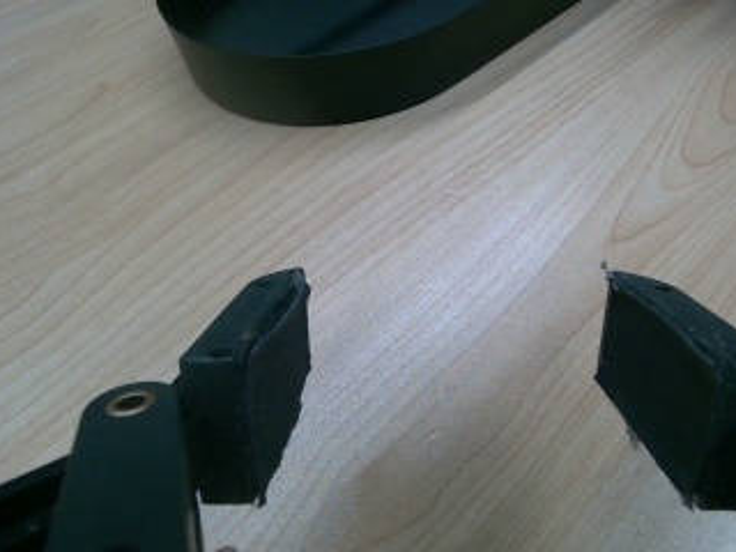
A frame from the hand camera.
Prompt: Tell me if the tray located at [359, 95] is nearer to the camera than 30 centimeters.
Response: Yes

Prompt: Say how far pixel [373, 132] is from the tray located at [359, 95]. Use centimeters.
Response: 1.5 centimeters

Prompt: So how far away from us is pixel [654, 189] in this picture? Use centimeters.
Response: 16.3 centimeters

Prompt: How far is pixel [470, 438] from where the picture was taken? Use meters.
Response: 0.126 meters

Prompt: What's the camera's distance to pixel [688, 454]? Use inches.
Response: 2.8 inches

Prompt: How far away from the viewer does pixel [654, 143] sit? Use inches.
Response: 6.9 inches

